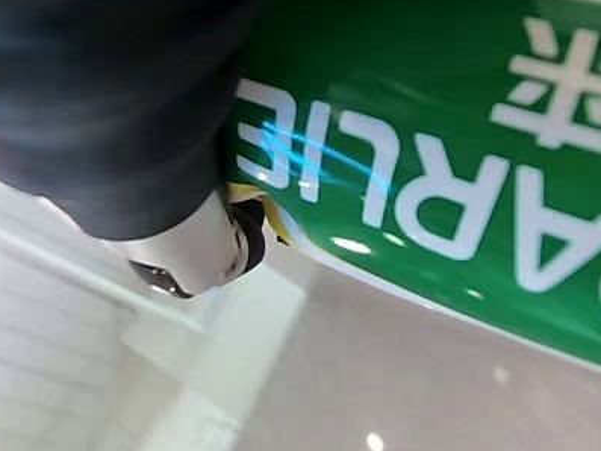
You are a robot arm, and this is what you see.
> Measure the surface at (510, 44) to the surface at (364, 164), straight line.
About 2.7cm.
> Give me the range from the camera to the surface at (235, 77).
Maybe 7.2cm.
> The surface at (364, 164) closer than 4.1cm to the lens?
no
